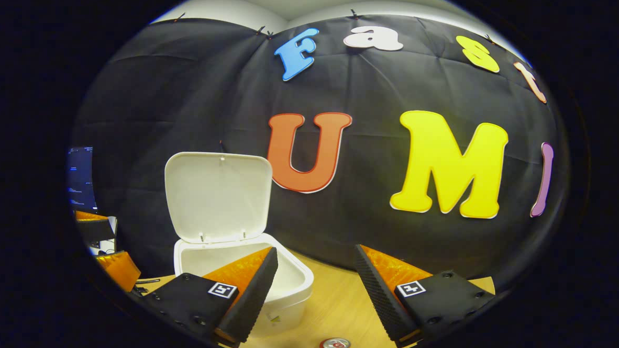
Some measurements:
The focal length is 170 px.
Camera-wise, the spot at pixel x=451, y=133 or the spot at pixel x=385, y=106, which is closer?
the spot at pixel x=451, y=133

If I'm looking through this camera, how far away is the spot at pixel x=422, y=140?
460 mm

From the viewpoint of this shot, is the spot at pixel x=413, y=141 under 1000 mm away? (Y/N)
Y

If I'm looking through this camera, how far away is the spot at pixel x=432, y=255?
423 mm

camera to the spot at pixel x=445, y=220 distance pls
410 mm

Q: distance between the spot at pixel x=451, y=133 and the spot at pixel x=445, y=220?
330 mm

